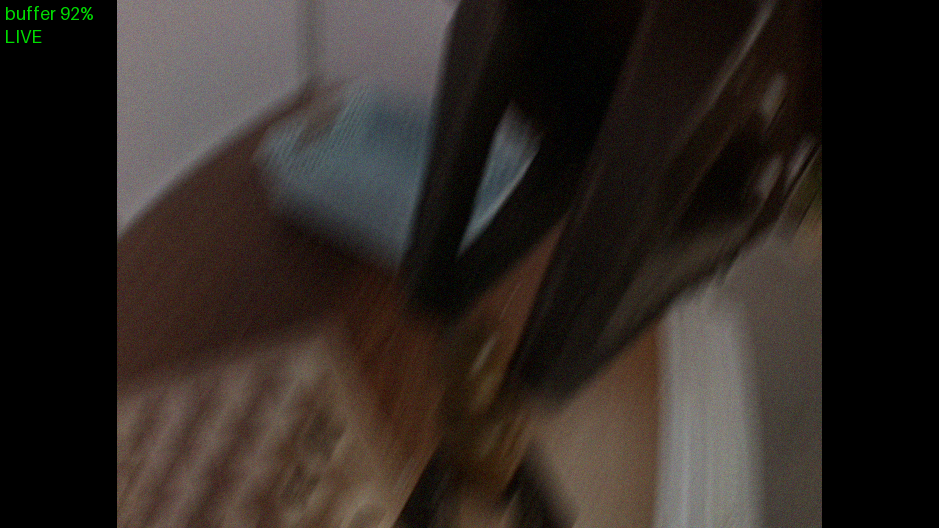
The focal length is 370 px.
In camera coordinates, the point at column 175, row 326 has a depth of 11.3 inches.
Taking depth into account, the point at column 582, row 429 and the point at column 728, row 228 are 10.9 inches apart.
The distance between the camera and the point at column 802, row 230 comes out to 25.1 inches.
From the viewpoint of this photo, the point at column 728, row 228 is 2.7 inches away.
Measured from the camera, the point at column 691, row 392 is 13.4 inches away.
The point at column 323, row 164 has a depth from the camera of 18.9 inches.
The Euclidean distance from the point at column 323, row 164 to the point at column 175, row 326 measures 11.7 inches.
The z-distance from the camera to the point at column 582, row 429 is 11.9 inches.
